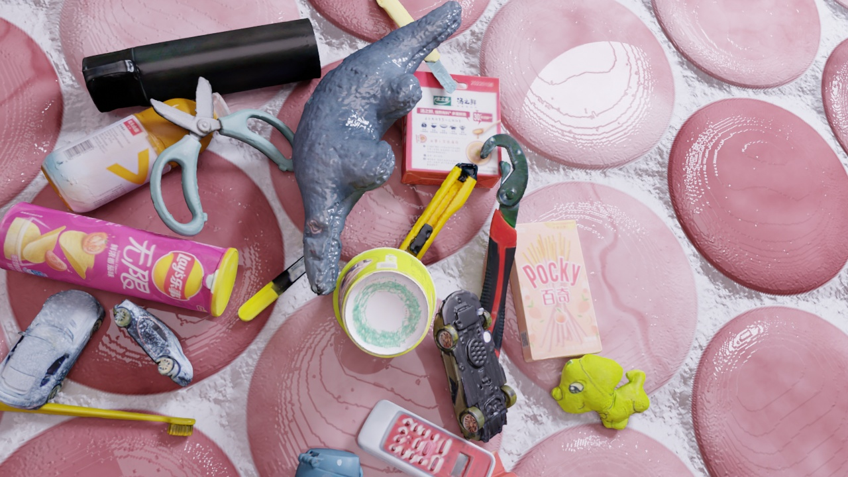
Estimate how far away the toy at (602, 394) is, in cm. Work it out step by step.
Opposite edges: (561, 373), (649, 406)
Physical size parallel to the image plane ≈ 10.3 cm
Size in pixels = √((649 − 561)² + (406 − 373)²) = 94 px
Focal length ≈ 610 px
Distance from the camera = focal length × physical size / size in pixels = 610 × 10.3 / 94 = 66.8 cm
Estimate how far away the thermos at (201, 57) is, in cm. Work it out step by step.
Opposite edges: (85, 84), (318, 45)
Physical size parallel to the image plane ≈ 25.8 cm
Size in pixels = √((318 − 85)² + (84 − 45)²) = 236 px
Distance from the camera = focal length × physical size / size in pixels = 610 × 25.8 / 236 = 66.7 cm
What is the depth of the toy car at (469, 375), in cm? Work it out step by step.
Opposite edges: (451, 293), (495, 435)
Physical size parallel to the image plane ≈ 15.4 cm
Size in pixels = √((495 − 451)² + (435 − 293)²) = 149 px
Distance from the camera = focal length × physical size / size in pixels = 610 × 15.4 / 149 = 63.0 cm
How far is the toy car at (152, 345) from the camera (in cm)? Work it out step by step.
Opposite edges: (121, 302), (191, 381)
Physical size parallel to the image plane ≈ 10.4 cm
Size in pixels = √((191 − 121)² + (381 − 302)²) = 106 px
Distance from the camera = focal length × physical size / size in pixels = 610 × 10.4 / 106 = 59.8 cm
